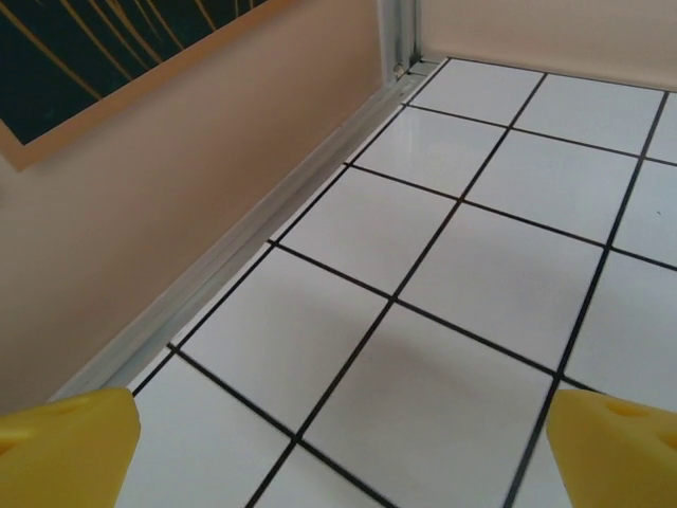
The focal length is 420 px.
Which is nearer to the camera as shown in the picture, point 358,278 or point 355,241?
point 358,278

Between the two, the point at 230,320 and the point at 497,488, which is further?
the point at 230,320

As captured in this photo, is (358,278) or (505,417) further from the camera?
(358,278)

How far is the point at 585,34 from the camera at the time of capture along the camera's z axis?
0.39 meters

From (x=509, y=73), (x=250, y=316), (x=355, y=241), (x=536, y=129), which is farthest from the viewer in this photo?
(x=509, y=73)

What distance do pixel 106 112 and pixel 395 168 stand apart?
0.695ft

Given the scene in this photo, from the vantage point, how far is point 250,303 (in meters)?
0.28

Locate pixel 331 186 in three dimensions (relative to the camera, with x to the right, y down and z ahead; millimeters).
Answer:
(-4, -57, 343)

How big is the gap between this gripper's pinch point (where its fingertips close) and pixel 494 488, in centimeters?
13.9

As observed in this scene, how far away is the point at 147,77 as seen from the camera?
27.3cm

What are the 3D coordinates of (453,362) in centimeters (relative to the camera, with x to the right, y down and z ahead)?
(6.5, 5.9, 23.2)

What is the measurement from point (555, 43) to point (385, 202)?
0.26 meters

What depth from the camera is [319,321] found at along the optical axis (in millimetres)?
262

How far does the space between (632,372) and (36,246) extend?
343 mm

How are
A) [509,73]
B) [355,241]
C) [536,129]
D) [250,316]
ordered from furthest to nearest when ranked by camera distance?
[509,73] > [536,129] > [355,241] > [250,316]

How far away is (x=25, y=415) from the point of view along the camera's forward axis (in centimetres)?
7.7

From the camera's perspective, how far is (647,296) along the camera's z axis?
23.9 centimetres

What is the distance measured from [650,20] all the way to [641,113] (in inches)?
3.50

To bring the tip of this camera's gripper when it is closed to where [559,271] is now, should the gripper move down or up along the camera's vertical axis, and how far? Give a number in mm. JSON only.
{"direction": "up", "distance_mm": 25}

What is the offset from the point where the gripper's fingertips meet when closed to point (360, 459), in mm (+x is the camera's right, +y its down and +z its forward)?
(10, 66, 112)

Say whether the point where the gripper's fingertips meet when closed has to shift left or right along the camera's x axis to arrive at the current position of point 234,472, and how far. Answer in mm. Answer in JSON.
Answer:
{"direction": "left", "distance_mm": 53}

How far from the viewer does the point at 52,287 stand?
266mm

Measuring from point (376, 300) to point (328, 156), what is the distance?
15.9 cm

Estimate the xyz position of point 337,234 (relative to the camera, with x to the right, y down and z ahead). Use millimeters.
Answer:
(1, -16, 307)

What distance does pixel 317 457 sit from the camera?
210mm

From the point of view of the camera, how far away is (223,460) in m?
0.21

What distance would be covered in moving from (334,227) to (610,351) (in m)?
0.19
